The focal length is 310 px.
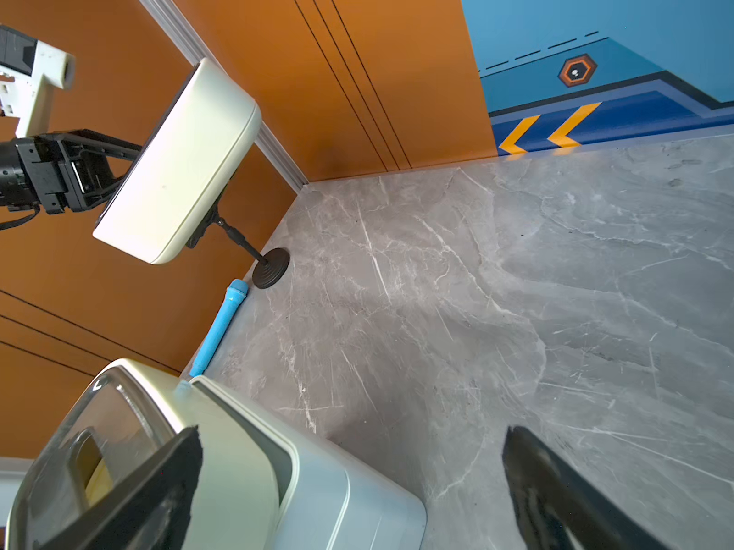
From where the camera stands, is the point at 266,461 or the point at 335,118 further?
the point at 335,118

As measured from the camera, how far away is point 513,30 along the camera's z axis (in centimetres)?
46.4

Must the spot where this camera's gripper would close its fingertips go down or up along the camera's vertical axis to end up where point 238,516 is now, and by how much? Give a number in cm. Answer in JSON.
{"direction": "down", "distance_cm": 6.3}

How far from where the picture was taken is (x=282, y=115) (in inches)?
31.69

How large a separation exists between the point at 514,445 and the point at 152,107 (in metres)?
0.902

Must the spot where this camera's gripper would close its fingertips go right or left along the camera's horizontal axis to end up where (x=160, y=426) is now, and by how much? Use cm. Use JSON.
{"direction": "left", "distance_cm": 11.4}

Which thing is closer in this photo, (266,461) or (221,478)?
(221,478)

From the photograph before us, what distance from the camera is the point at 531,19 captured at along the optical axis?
1.464 ft

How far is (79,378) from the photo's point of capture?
0.634 m

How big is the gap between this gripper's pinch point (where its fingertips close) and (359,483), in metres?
0.188

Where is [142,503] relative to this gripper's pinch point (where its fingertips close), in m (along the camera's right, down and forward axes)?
(-0.048, 0.000, -0.026)

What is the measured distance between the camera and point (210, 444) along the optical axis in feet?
0.533

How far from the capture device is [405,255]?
0.591 meters

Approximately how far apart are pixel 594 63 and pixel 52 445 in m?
0.736

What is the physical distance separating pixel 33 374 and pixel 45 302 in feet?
0.437

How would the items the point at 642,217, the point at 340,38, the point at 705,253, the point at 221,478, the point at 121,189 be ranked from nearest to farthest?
the point at 221,478 < the point at 121,189 < the point at 705,253 < the point at 642,217 < the point at 340,38

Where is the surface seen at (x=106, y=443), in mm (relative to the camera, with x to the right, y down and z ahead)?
(-170, 102, 195)

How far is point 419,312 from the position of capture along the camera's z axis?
0.508 metres

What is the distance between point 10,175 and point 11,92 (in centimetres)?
7.0

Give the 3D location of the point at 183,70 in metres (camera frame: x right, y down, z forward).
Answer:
(-0.452, -0.467, 0.727)

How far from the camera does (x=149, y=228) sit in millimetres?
287

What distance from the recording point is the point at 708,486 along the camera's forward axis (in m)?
0.277

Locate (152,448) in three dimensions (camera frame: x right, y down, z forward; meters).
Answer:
(-0.119, 0.089, 0.166)

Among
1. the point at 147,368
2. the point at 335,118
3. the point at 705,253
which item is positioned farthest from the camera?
the point at 335,118

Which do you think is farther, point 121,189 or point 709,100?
point 709,100

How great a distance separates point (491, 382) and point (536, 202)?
11.35 inches

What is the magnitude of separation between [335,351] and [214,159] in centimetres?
36.0
